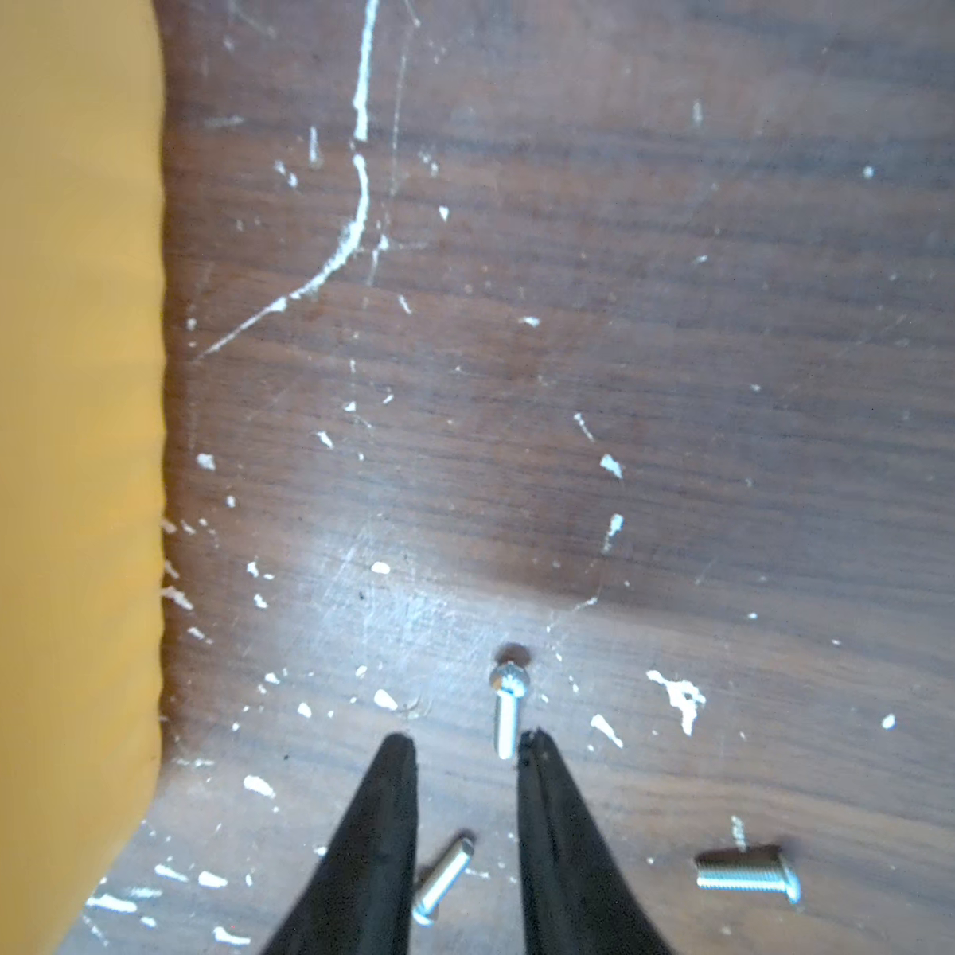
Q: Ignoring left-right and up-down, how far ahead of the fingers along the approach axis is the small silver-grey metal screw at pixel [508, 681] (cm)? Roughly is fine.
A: 3 centimetres from the fingertips.
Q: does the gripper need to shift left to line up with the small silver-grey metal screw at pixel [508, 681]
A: No
